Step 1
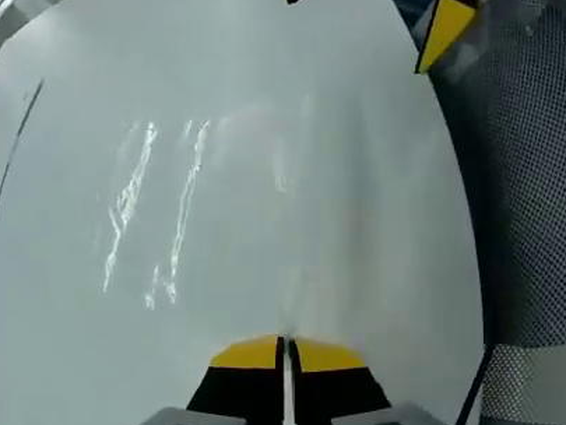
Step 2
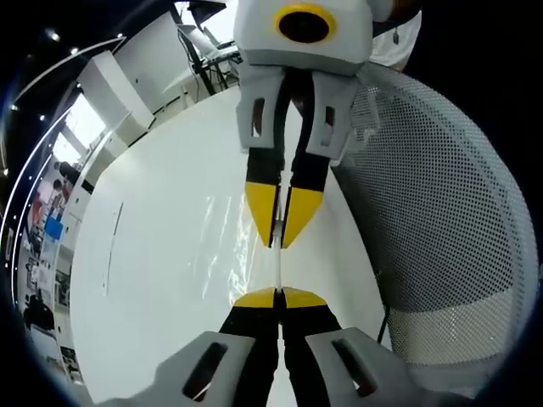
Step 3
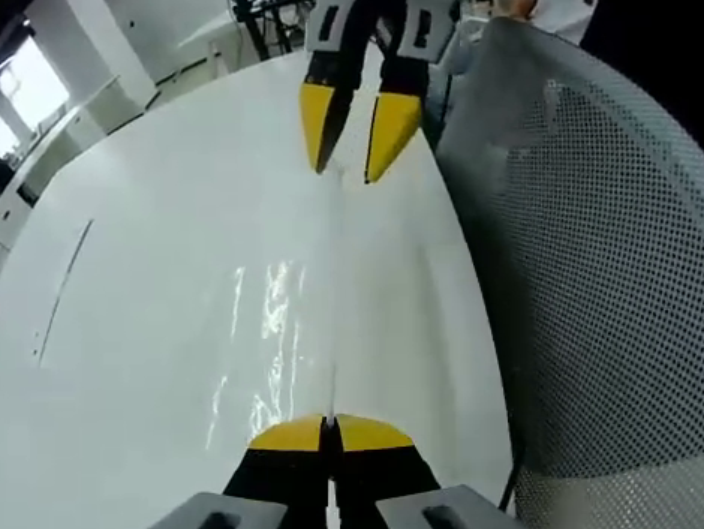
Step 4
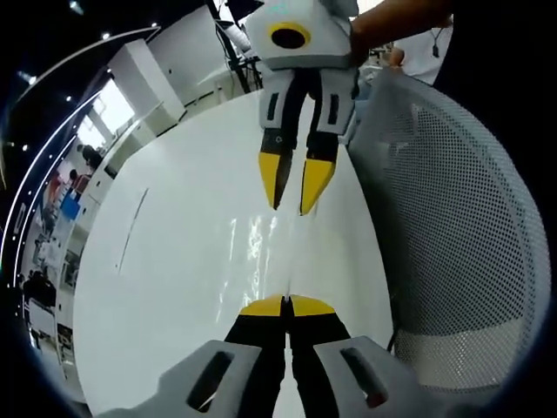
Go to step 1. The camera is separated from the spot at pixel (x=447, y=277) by 0.190 meters.
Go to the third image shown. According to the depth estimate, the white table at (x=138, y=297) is 0.308 meters from the camera.
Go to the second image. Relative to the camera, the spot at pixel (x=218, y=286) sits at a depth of 0.224 meters.
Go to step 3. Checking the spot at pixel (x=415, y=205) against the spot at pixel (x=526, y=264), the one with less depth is the spot at pixel (x=526, y=264).
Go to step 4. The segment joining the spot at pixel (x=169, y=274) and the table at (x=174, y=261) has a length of 0.028 meters.
